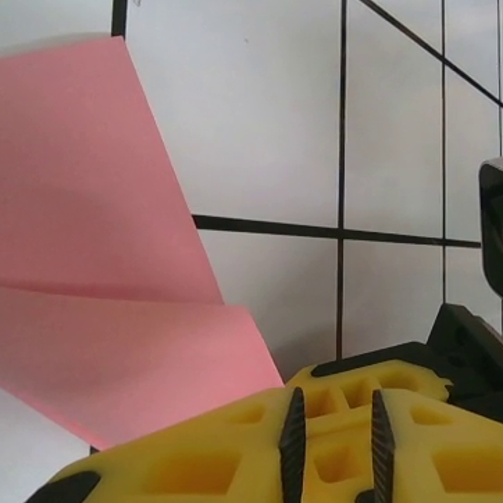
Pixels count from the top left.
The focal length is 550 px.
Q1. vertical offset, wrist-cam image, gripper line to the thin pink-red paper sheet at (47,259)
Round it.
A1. Up by 1 centimetre.

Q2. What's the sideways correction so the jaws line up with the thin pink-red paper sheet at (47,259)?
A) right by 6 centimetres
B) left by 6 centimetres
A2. B

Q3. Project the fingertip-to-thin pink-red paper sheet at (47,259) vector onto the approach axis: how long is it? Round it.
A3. 3 centimetres.

